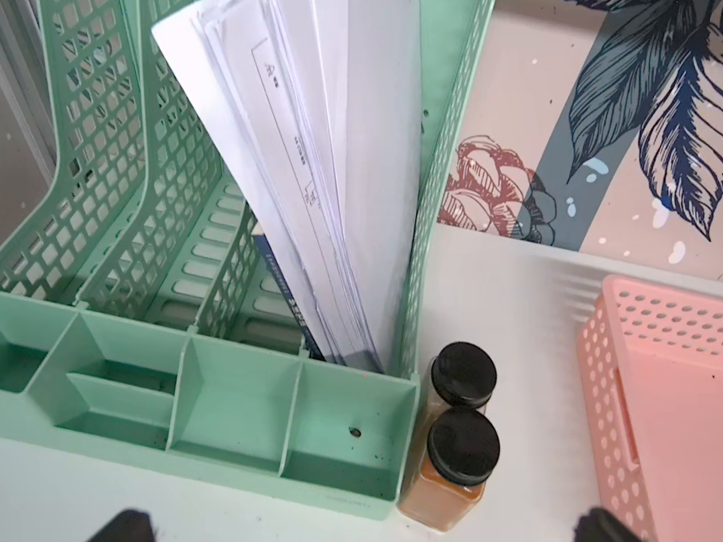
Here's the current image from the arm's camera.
Input: The green file organiser located at column 161, row 406 to the point at column 111, row 74, how far? Report lengths in cm. Digits only.
Output: 30.1
Input: The point at column 527, row 269 is how far from the point at column 437, row 418? Report lengths in cm. Digits only.
Output: 29.2
Input: How far is the point at column 527, row 269 from where the picture was taken? Report lengths in cm. Digits only.
Output: 52.2
Input: How far from the camera would you say the point at column 260, row 482 is? Report lengths in cm. Digits only.
Output: 32.1
Input: Give me the range from the camera to the point at column 285, row 347. Report lengths in cm. Digits only.
Output: 41.7
Input: how far the point at column 285, row 347 from the point at column 293, row 356
Report lengths in cm. Digits only.
Output: 10.3
Input: Determine whether the green file organiser located at column 161, row 406 is positioned farther from the camera than the point at column 437, row 418.
Output: Yes.
